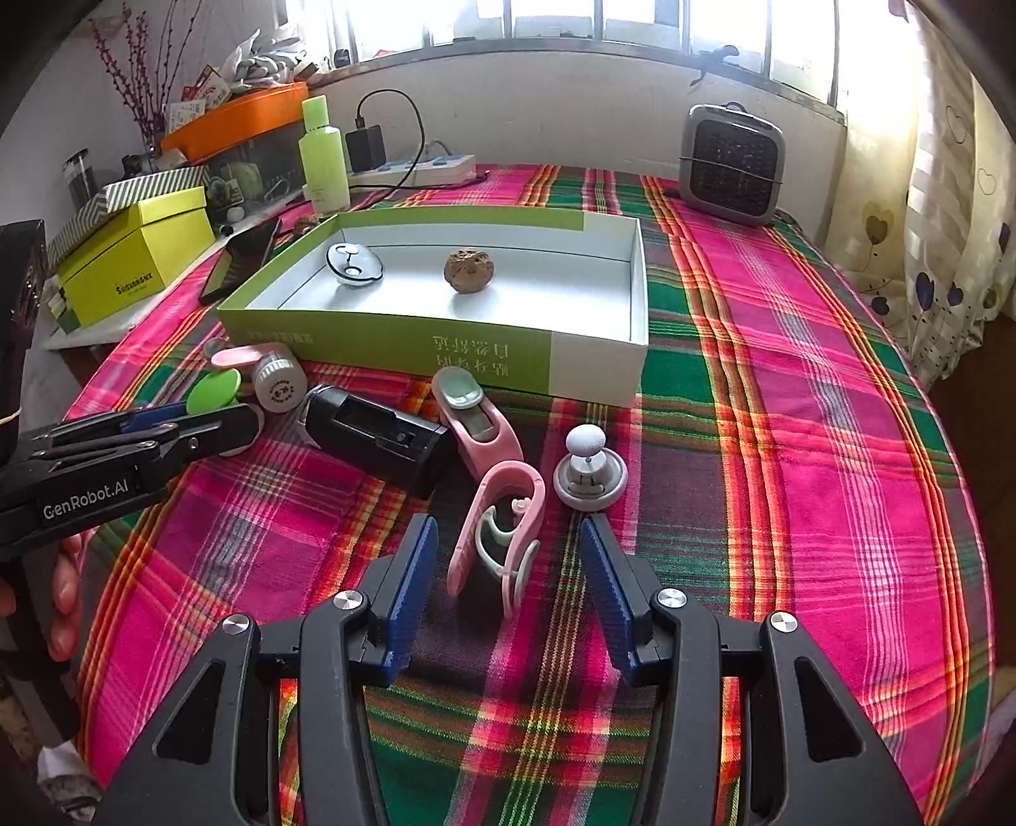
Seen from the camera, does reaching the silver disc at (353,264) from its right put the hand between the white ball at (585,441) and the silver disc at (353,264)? yes
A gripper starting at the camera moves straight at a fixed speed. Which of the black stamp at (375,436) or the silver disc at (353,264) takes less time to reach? the black stamp
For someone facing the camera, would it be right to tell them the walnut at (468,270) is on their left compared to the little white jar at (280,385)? yes
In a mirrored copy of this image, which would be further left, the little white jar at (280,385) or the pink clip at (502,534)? the pink clip
